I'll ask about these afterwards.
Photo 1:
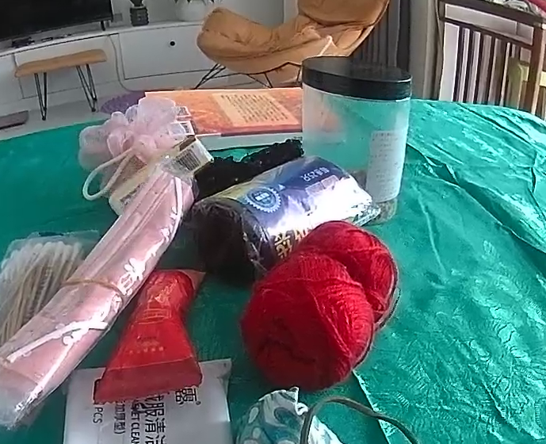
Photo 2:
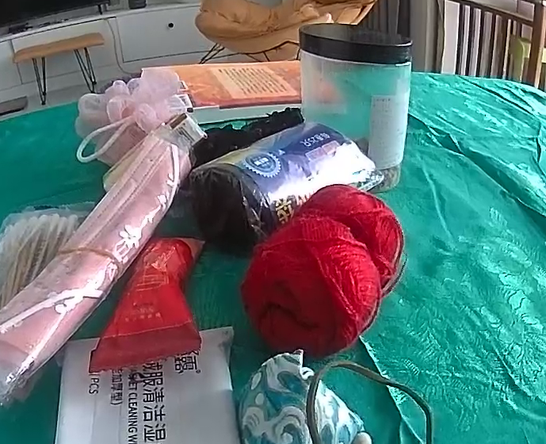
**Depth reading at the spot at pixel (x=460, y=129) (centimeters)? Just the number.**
52.8

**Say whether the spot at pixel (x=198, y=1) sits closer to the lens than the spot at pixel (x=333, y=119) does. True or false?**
false

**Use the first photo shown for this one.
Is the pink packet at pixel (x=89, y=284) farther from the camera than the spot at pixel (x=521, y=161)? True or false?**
false

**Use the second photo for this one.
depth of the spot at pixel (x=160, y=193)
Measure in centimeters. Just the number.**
25.4

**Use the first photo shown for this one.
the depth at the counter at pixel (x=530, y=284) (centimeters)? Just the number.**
33.1

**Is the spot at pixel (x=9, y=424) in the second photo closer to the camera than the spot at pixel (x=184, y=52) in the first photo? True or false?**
true

